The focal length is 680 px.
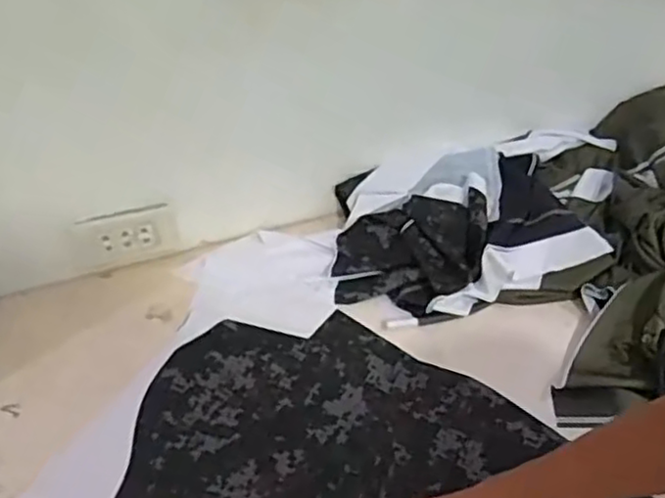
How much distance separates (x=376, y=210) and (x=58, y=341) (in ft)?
1.400

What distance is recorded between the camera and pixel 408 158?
3.274ft

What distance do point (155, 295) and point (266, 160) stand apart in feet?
0.759

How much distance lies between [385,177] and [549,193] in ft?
0.769

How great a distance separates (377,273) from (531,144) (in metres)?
0.323

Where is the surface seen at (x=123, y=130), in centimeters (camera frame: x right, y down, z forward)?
(-25.3, -14.6, 86.8)

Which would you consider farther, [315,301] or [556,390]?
[315,301]

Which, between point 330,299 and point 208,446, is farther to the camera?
point 330,299

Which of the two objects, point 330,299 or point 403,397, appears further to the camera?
point 330,299

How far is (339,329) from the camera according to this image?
0.820m

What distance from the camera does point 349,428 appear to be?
715 mm

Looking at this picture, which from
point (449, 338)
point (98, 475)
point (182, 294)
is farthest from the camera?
point (182, 294)

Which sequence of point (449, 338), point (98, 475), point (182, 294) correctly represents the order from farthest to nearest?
point (182, 294)
point (449, 338)
point (98, 475)

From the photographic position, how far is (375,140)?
0.984 metres

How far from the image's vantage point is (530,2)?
1.222 m

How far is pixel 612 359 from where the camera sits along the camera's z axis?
0.746 meters

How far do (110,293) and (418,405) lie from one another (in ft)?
1.399

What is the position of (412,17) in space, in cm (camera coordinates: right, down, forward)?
(16.4, -47.0, 136.0)

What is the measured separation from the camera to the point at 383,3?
133.6 centimetres

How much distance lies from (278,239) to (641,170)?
1.763ft

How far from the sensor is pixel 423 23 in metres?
1.366

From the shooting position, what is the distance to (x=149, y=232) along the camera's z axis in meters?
0.909

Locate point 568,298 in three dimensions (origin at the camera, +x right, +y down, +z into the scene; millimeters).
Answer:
(293, 62, 811)
